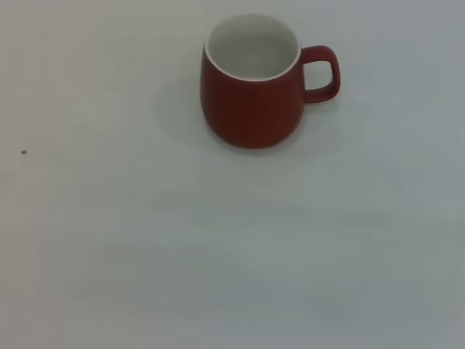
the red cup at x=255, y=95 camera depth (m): 0.520
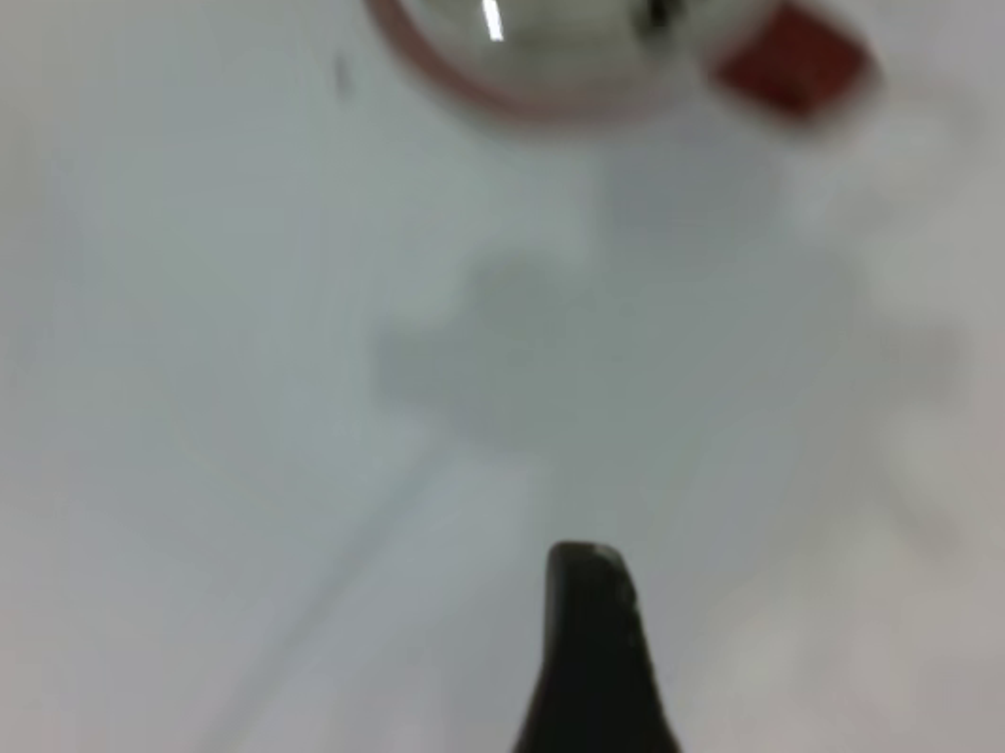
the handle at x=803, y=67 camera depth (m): 0.276
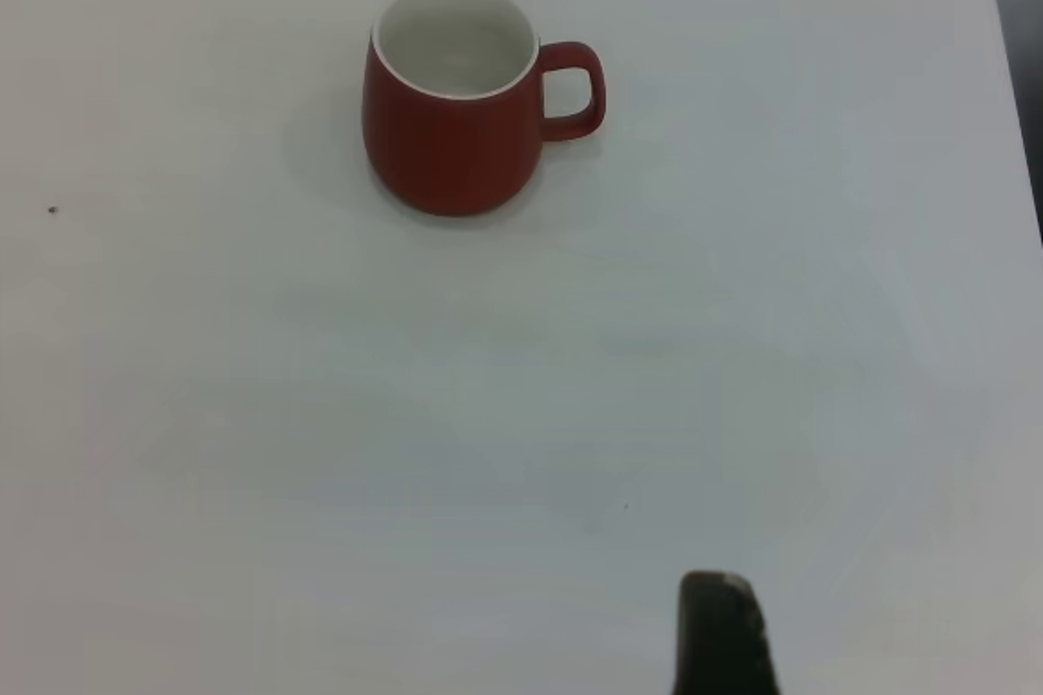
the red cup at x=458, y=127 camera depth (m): 0.521
